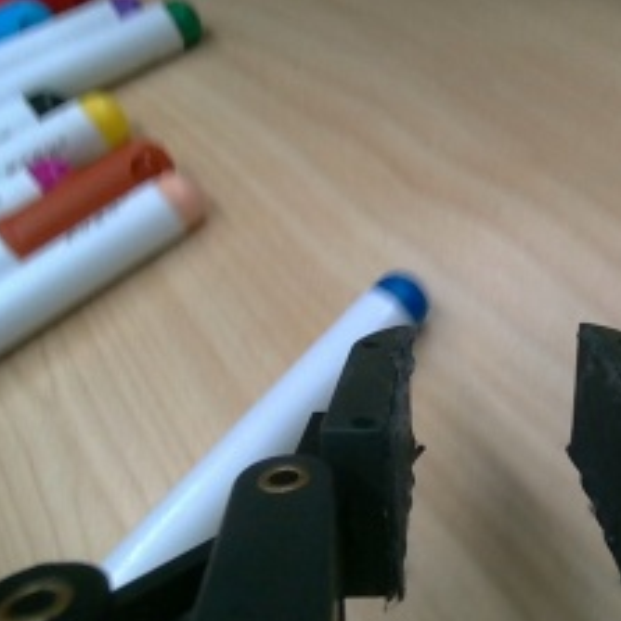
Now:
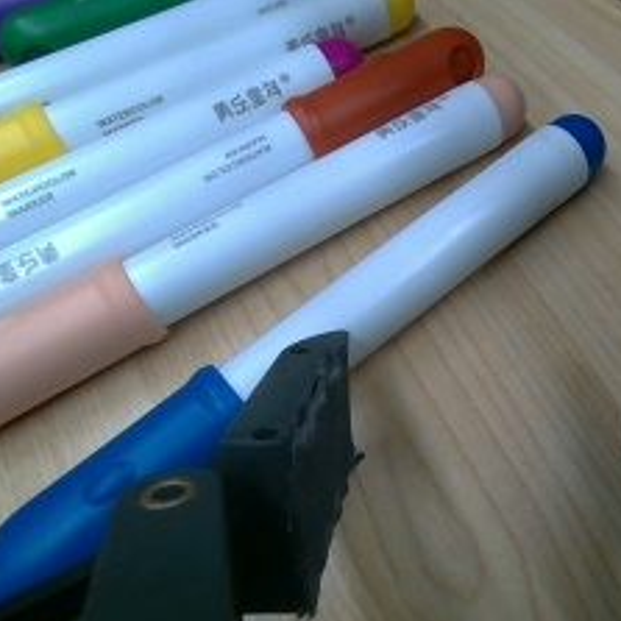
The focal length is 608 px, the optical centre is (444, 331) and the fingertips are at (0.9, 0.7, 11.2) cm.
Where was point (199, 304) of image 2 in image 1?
out of view
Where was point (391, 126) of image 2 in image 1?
[77, 231]
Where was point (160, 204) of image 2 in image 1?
out of view
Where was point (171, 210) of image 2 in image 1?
out of view
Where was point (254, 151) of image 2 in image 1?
out of view
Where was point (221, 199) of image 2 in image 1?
out of view
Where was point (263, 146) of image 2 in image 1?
out of view
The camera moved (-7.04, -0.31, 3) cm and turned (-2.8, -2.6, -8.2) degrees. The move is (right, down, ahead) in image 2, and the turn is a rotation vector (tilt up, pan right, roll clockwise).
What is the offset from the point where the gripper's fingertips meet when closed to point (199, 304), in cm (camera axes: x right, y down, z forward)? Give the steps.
Same point in image 1: out of view, so can't triangulate
Depth ≈ 11.8 cm
Right of the camera = (x − centre x) × depth / focal length = (199 − 444) × 11.8 / 608 = -4.8 cm
Down from the camera = (y − centre y) × depth / focal length = (304 − 331) × 11.8 / 608 = -0.5 cm
Offset = (right, down, depth) − fingertips = (-4.8, -0.5, 11.8) − (0.9, 0.7, 11.2) = (-5.7, -1.2, 0.6) cm
Between the fingers? no
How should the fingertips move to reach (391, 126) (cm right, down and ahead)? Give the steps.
Same point in image 1: (77, 231)
Lens distortion: small
Corrected for the turn = (77, 231) rotated by (2.8, 2.6, 8.2) degrees = (129, 154)
Disparity in x = 129 − 391 = -262 px
Pixels from centre = 129 − 444 = -315 px
Depth = (focal length × move right − pixels from centre × move ahead) / disparity = (608 × (-7.04) − (-315) × 3) / (-262) = (-4280.32 − (-945)) / (-262) = -3335.32 / (-262) = 12.7 cm
Right of the camera = (x − centre x) × depth / focal length = (391 − 444) × 12.7 / 608 = -1.1 cm
Down from the camera = (y − centre y) × depth / focal length = (126 − 331) × 12.7 / 608 = -4.3 cm
Offset = (right, down, depth) − fingertips = (-1.1, -4.3, 12.7) − (0.9, 0.7, 11.2) = (-2.0, -5.0, 1.5) cm
Between the fingers? no
